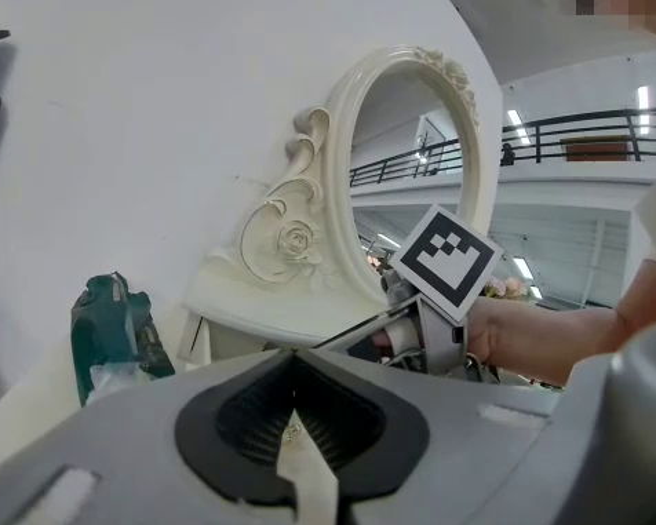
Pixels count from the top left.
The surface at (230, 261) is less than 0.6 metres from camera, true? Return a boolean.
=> true
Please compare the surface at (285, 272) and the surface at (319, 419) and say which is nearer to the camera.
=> surface at (319, 419)
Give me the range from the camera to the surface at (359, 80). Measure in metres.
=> 0.328
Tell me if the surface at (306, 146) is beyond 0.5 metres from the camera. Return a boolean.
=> false
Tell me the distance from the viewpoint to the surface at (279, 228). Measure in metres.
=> 0.326
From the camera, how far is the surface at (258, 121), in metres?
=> 0.307
